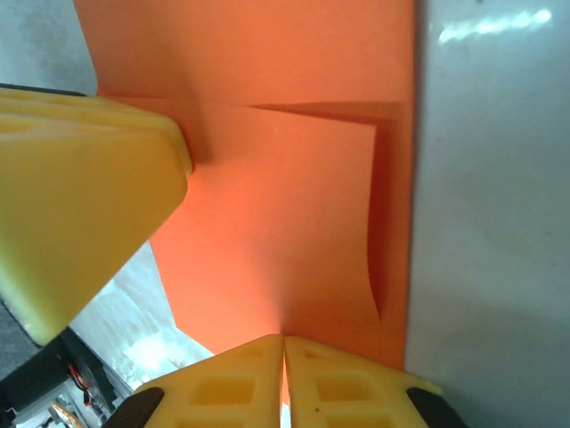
how much to move the arm left or right and up or down so it lines up with the orange sheet at <301, 177>
Use a full sentence.
Answer: To aim the arm at the orange sheet at <301, 177>, jog it 0.1 inches to the right and 2.0 inches up.
I'd like the distance from the camera to the orange sheet at <301, 177>. Use a full sentence.
Answer: From where the picture was taken, the orange sheet at <301, 177> is about 2.6 inches away.
